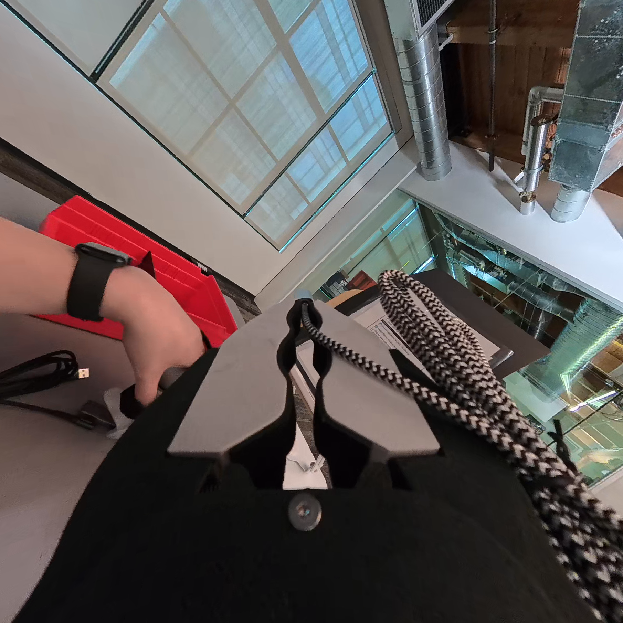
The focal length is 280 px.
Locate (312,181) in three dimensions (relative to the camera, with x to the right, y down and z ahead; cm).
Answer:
(0.7, -157.7, 342.3)

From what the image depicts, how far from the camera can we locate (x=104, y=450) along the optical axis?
0.986 feet

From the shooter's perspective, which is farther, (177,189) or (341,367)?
(177,189)

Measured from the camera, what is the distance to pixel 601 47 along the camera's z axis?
142.8 centimetres

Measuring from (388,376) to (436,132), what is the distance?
3.524m

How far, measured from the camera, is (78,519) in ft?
0.168

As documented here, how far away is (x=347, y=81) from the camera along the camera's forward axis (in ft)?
9.552

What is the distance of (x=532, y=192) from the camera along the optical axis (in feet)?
8.095

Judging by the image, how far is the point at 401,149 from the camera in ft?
11.881

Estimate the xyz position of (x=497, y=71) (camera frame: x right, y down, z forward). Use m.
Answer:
(1.754, -2.262, 2.696)

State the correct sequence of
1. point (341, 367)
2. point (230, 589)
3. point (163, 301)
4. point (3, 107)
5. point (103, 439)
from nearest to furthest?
point (230, 589)
point (341, 367)
point (163, 301)
point (103, 439)
point (3, 107)

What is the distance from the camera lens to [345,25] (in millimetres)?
2597

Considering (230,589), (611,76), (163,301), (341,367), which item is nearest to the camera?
(230,589)

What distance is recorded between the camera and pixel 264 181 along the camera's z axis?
10.239 feet

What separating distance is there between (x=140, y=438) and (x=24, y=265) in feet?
0.668

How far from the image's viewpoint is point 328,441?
0.232 feet

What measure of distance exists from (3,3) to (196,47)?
3.570 feet

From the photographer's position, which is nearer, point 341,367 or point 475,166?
point 341,367

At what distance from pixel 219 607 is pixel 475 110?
4312 millimetres

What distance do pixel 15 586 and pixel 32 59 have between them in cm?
288.2

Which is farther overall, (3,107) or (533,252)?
(533,252)

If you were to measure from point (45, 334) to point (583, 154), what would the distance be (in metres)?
2.840

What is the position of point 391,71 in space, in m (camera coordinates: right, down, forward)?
(0.825, -2.494, 2.961)
